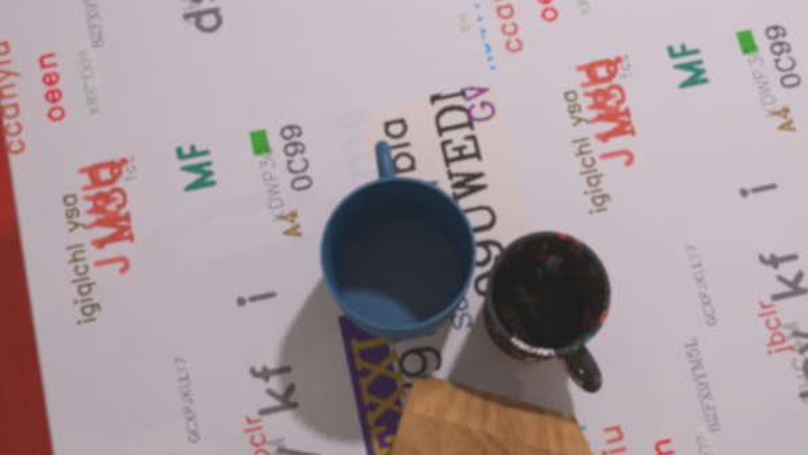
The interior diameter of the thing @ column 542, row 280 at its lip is 7 centimeters.
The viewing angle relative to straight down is 14°.
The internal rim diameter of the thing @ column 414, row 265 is 9 centimeters.
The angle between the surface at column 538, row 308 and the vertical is 90°.
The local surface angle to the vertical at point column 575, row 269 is 3°.
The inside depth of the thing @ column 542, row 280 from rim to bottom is 8 centimeters.
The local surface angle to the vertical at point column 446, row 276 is 90°.
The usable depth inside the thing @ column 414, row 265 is 8 centimeters.
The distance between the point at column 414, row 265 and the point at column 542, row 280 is 9 centimeters.
